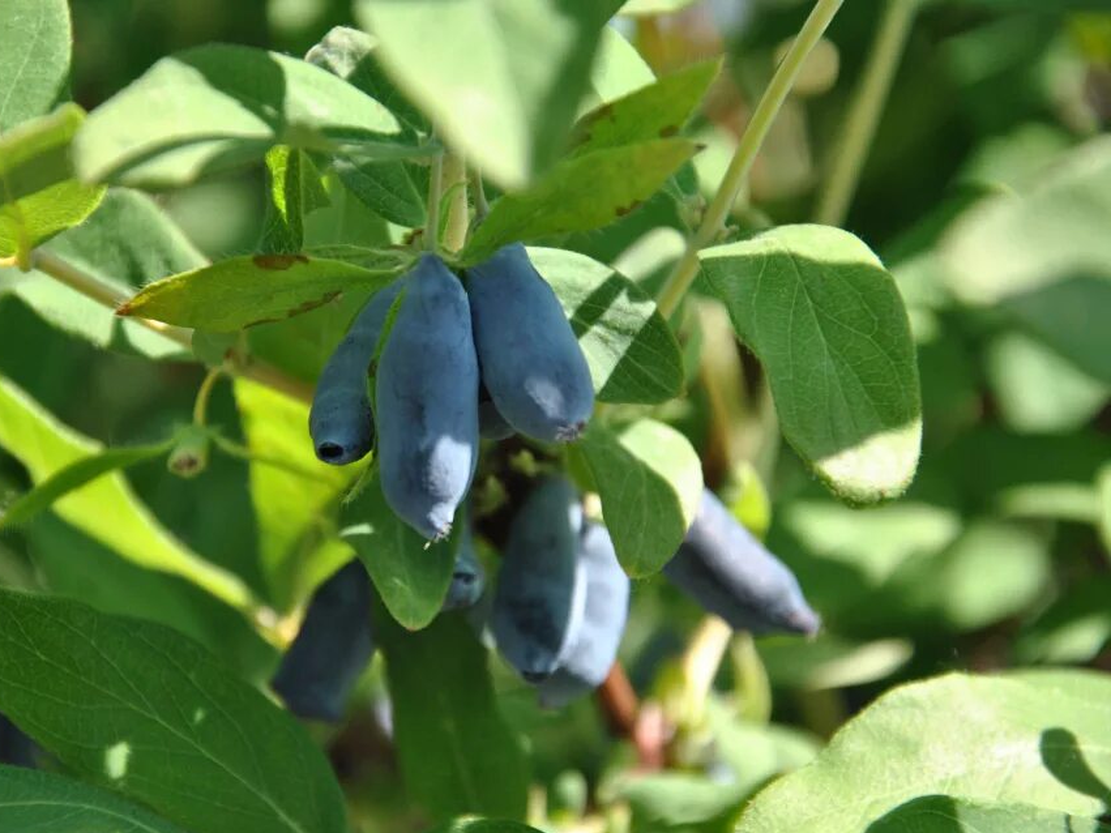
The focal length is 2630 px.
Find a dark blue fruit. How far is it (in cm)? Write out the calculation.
Pixel: (428, 402)
Edge pixels: (426, 539), (434, 256)
Size in the image = √((434 - 426)² + (539 - 256)²) = 283 px
True size ≈ 2.2 cm
Distance from the camera = focal length × true size / size in the image = 2630 × 2.2 / 283 = 20.4 cm
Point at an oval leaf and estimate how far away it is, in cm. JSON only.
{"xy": [150, 720], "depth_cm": 24.4}
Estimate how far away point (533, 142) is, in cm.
17.3
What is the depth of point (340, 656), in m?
0.26
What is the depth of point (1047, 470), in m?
0.34
